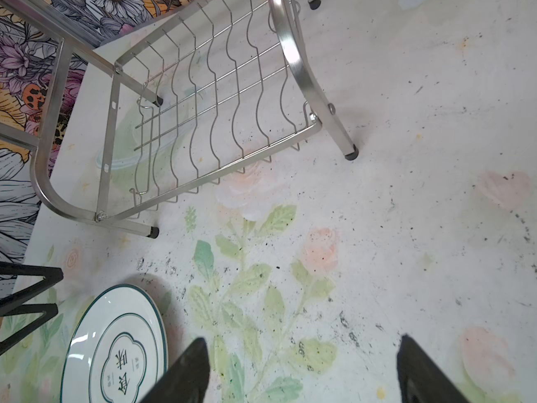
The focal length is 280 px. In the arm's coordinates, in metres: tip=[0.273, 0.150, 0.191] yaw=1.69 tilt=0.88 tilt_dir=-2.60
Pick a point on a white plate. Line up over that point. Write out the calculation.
White plate: at (115, 362)
Where the gripper would land: (389, 313)
Gap right in the picture ≈ -0.371 m
Gap up in the picture ≈ -0.065 m
Picture right, in the arm's axes = (cos(yaw), sin(yaw)) = (cos(1.69), sin(1.69)) = (-0.119, 0.993)
Picture up, in the arm's axes = (-sin(yaw), cos(yaw)) = (-0.993, -0.119)
Move = gap right × picture right + gap up × picture up = -0.371 × (-0.119, 0.993) + (-0.065) × (-0.993, -0.119) = (0.109, -0.361) m
New position = tip + move = (0.273, 0.150) + (0.109, -0.361) = (0.382, -0.211) m
Length of the move = √(0.109² + (-0.361)²) = 0.377 m
Lined up before the move (within 0.02 m)? 0.377 ≥ 0.02, so no
